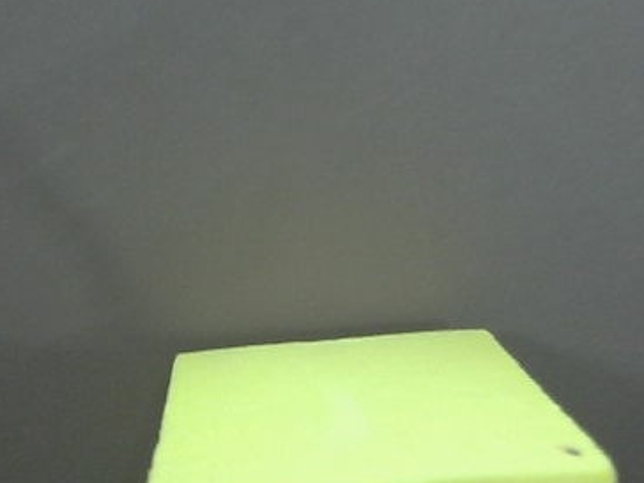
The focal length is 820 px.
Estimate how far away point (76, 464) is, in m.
0.167
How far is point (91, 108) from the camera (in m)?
0.163
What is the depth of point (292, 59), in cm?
16.6
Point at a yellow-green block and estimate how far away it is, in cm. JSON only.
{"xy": [390, 460], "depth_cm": 11.5}
